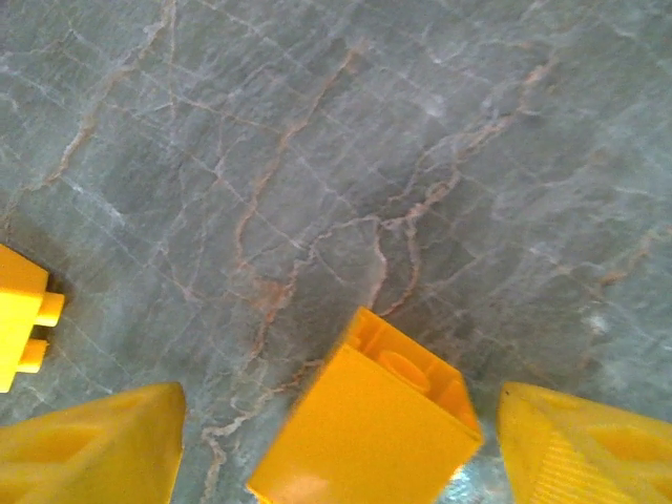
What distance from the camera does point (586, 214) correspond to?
9.7 cm

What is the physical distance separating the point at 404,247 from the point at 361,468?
0.169 feet

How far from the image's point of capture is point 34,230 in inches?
4.78

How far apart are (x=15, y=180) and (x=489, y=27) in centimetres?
13.8

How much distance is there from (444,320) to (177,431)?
0.068 meters

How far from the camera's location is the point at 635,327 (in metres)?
0.098

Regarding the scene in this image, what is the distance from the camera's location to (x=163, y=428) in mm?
82

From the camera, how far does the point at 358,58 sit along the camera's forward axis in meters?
0.102

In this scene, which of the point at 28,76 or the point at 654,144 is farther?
the point at 28,76

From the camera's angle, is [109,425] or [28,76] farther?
[28,76]

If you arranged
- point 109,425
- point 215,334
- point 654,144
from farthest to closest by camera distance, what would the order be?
point 215,334, point 654,144, point 109,425

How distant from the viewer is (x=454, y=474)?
7.9 cm

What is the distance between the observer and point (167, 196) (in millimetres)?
114

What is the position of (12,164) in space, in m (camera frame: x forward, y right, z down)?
(0.120, -0.097, -0.025)

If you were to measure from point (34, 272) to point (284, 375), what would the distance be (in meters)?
0.078

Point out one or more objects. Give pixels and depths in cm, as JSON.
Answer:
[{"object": "yellow brick", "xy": [362, 431], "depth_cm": 8.1}]

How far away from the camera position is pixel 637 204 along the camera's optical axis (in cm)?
9.5

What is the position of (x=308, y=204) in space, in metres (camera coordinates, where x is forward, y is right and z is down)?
(0.108, -0.008, -0.012)
